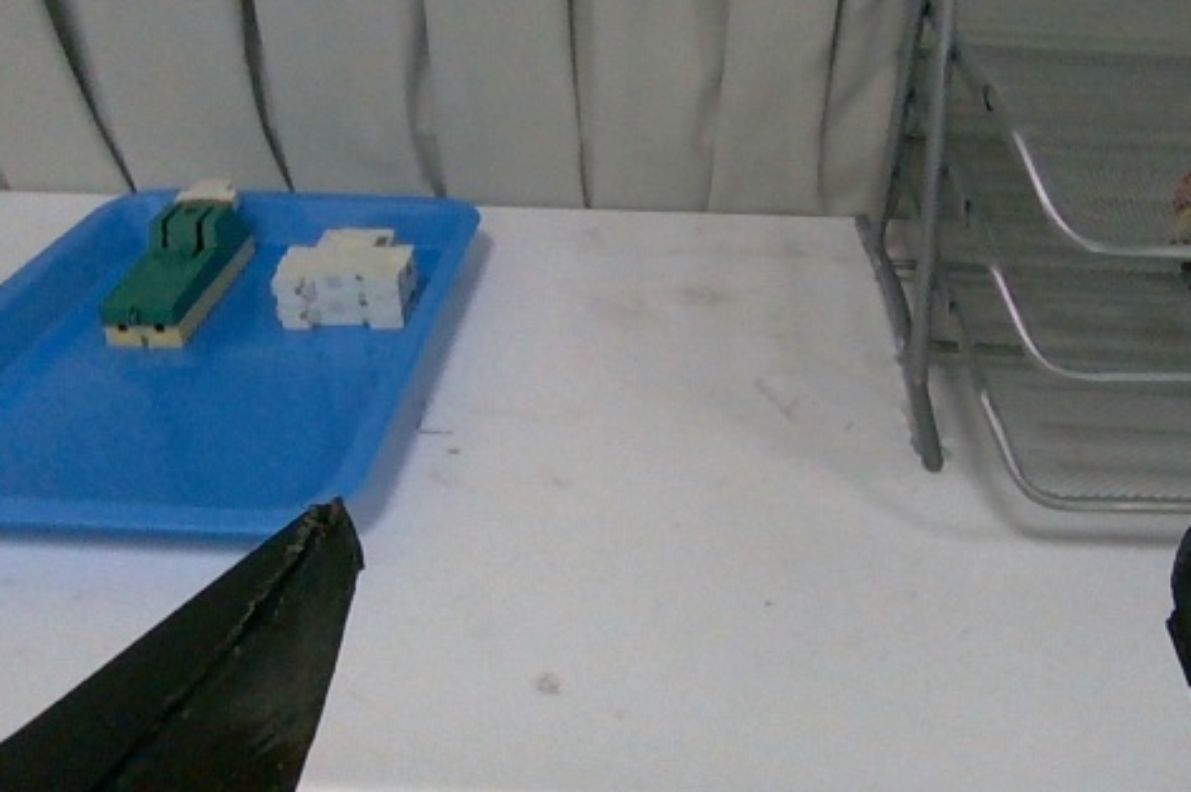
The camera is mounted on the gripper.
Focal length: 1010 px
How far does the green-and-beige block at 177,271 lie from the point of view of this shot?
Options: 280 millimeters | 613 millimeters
613 millimeters
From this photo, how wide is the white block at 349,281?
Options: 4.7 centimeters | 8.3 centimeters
8.3 centimeters
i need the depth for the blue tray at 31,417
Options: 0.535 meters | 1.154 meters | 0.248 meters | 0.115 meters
0.535 meters
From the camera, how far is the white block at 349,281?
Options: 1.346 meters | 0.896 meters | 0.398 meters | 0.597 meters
0.597 meters
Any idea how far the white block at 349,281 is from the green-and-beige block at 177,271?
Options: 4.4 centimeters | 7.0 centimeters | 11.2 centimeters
11.2 centimeters
